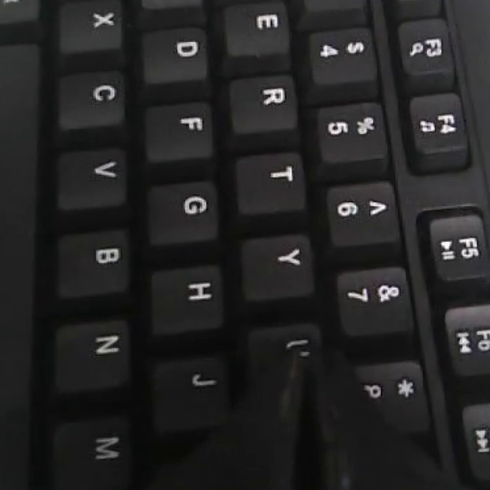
Give the vertical distance between the gripper's pointing direction and the keyboard located at column 195, row 132 in the hand-mounted camera view. I need it in meters. Use a full sentence.
=> In the wrist view, the vertical jog that puts the tool tip in line with the keyboard located at column 195, row 132 is 0.048 meters up.
Sideways adjustment for the keyboard located at column 195, row 132? I need it in meters. Use a full sentence.
=> The lateral move that lines the hand up with the keyboard located at column 195, row 132 is 0.024 meters to the left.
How far away along the pointing direction is the keyboard located at column 195, row 132 from the gripper fingertips? I need it in meters. Use a full sentence.
=> To be level with the keyboard located at column 195, row 132, the gripper must still advance 0.043 meters.
